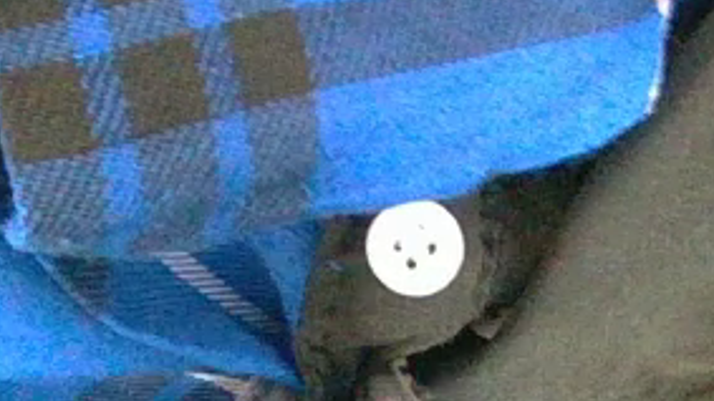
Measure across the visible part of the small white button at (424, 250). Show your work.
Physical size: about 1.1 cm
Opposite edges: (367, 250), (465, 250)
Size in pixels = 465 - 367 = 98 px
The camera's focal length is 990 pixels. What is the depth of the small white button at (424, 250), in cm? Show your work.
Depth = focal length * physical size / size in pixels = 990 * 1.1 / 98 = 11.1 cm
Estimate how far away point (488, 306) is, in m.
0.12
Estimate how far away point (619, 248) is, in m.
0.12
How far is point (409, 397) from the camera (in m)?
0.12
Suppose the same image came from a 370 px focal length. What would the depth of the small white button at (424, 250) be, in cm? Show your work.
Depth = focal length * physical size / size in pixels = 370 * 1.1 / 98 = 4.2 cm
